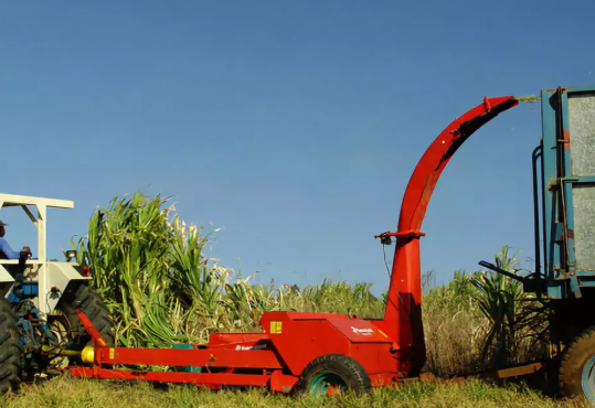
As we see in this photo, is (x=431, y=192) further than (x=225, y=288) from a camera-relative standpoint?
No

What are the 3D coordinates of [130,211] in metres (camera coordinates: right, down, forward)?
(-2.64, 0.11, 11.44)

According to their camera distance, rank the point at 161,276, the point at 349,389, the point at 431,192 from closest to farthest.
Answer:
the point at 349,389, the point at 431,192, the point at 161,276

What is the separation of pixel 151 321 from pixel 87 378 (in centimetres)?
197

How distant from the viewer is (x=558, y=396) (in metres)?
7.13

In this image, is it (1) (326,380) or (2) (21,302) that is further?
(2) (21,302)

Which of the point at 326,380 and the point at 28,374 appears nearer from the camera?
the point at 326,380

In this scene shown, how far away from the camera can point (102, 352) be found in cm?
868

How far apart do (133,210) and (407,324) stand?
17.4ft

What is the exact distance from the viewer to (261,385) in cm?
772

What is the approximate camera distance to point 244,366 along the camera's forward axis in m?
7.92

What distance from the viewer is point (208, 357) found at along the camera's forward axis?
813 cm

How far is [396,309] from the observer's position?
8.06 metres

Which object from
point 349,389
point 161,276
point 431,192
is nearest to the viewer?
point 349,389

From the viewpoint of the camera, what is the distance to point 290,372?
25.3 ft

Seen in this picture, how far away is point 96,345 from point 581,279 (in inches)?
219

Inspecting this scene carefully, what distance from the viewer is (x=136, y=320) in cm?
1076

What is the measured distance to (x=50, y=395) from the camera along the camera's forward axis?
7.74 metres

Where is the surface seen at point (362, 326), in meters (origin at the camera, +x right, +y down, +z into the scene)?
(0.71, 1.34, 7.92)

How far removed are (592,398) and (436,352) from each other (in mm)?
3078

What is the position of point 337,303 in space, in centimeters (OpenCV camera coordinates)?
(68, 172, 1250)

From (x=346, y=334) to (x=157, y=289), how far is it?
4.55 m

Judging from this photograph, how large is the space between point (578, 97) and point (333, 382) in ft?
12.3
